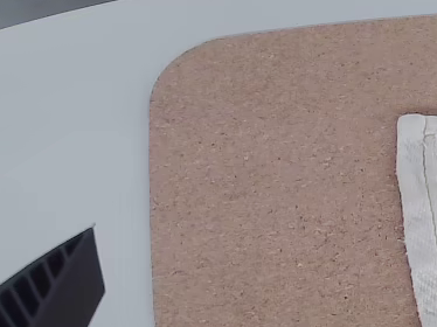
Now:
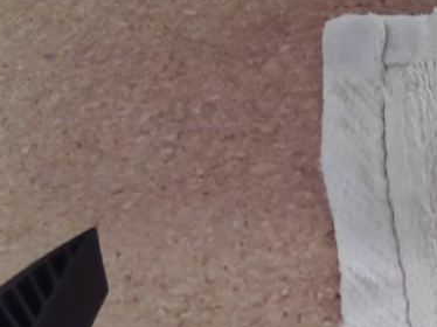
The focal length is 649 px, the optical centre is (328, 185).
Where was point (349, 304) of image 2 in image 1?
[407, 230]
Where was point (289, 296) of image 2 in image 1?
[379, 226]
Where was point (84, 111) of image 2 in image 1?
[281, 142]
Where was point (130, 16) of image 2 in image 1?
[306, 104]
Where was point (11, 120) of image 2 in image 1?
[236, 142]
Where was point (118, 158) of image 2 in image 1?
[299, 163]
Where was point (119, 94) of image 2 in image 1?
[301, 136]
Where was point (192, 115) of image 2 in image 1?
[337, 148]
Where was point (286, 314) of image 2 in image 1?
[378, 234]
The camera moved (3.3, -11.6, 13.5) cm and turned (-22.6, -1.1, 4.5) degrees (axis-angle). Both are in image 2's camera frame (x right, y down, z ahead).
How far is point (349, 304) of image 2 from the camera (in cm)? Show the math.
In image 1: (407, 230)
Lens distortion: small
Without the rotation = (407, 230) rotated by (22.6, 1.1, -4.5) degrees = (417, -41)
Disparity in y = -41 - 304 = -345 px
Pixels from centre = -41 - 185 = -226 px
Depth = (focal length × move down - pixels from centre × move ahead) / disparity = (649 × (-11.6) - (-226) × 13.5) / (-345) = (-7528.4 - (-3051)) / (-345) = -4477.4 / (-345) = 13.0 cm
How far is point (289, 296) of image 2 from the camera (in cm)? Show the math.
In image 1: (379, 226)
Lens distortion: small
Without the rotation = (379, 226) rotated by (22.6, 1.1, -4.5) degrees = (388, -43)
Disparity in y = -43 - 296 = -339 px
Pixels from centre = -43 - 185 = -228 px
Depth = (focal length × move down - pixels from centre × move ahead) / disparity = (649 × (-11.6) - (-228) × 13.5) / (-339) = (-7528.4 - (-3078)) / (-339) = -4450.4 / (-339) = 13.1 cm
